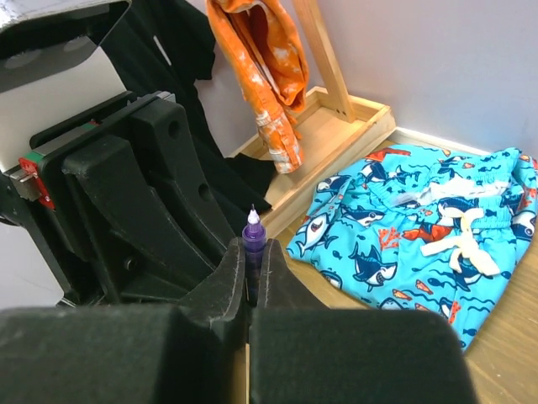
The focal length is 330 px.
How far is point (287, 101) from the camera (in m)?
0.57
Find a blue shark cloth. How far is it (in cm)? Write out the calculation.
Pixel: (406, 198)
Edge pixels: (335, 174), (517, 263)
Span in pixels = sqrt((517 - 335)**2 + (263 - 174)**2) = 203 px
Physical span ~ 29.1 cm
Depth = focal length * physical span / span in pixels = 330 * 29.1 / 203 = 47.3 cm
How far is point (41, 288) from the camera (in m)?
0.70
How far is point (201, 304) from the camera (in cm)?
8.0
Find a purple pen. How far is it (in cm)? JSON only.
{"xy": [255, 240], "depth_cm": 12.9}
